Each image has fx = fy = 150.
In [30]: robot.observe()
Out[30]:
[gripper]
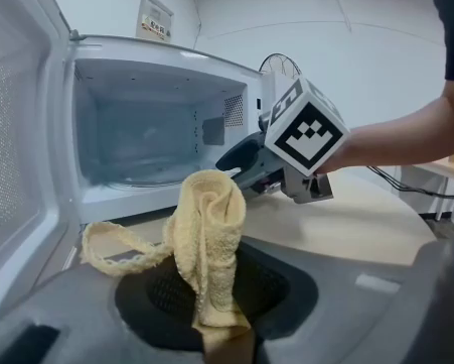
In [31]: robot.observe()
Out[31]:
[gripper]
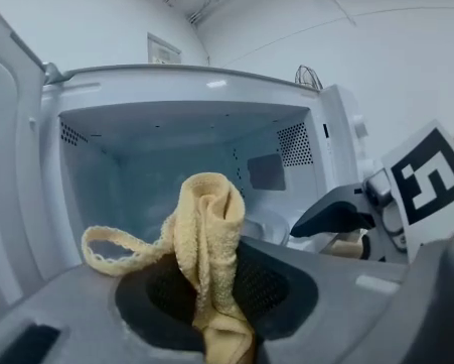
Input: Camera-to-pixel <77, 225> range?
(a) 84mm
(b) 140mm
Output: a
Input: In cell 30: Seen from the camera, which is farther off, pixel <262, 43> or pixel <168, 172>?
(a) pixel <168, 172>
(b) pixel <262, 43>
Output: b
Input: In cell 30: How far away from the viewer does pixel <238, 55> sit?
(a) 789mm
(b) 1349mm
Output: b
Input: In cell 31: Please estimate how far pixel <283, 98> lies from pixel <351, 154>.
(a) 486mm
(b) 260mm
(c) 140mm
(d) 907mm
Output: c
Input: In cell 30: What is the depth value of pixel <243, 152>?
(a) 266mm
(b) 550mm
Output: a
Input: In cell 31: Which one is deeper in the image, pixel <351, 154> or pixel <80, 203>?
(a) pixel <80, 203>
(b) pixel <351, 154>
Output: b
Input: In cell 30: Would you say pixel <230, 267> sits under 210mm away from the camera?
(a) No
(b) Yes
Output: b
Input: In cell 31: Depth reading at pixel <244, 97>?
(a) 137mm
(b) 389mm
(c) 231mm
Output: a
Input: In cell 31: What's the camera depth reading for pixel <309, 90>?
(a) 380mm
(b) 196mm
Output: b
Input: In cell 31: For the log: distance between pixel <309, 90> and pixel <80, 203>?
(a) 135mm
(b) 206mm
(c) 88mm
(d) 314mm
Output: d
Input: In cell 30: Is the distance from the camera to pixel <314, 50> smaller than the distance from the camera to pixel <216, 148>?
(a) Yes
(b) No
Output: b
